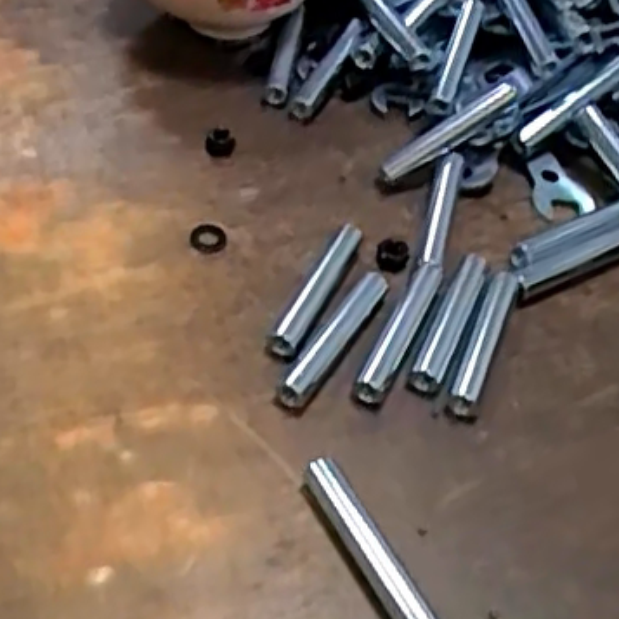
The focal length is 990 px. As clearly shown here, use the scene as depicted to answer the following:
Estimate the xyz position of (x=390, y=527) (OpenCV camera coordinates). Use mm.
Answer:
(34, 93, 434)

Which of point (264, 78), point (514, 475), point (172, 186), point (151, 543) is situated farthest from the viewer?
point (264, 78)

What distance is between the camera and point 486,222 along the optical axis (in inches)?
22.69

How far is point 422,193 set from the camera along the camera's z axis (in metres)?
0.574

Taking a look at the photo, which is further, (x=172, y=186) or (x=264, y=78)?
(x=264, y=78)

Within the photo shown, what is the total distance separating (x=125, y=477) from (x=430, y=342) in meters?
0.162

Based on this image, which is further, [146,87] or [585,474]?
[146,87]

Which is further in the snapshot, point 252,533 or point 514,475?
point 514,475

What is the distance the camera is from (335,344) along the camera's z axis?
1.596 feet

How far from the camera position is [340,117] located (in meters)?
0.618

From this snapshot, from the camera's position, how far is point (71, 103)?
58.1 cm

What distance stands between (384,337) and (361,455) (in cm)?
6.4

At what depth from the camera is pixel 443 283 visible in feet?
1.712

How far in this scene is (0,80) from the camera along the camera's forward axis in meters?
0.585

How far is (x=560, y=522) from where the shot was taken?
45.5 cm

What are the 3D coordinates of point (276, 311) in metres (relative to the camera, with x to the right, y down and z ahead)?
(-0.017, 0.001, 0.495)

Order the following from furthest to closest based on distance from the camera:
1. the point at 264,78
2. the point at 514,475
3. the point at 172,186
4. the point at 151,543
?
the point at 264,78 → the point at 172,186 → the point at 514,475 → the point at 151,543

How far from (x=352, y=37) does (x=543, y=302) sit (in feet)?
0.739

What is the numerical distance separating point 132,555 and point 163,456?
0.048 m

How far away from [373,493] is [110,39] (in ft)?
1.199

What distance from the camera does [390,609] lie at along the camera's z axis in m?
0.399

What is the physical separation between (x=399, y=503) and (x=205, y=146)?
24.3 centimetres

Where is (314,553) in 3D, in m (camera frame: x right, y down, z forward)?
(0.001, 0.101, 0.421)
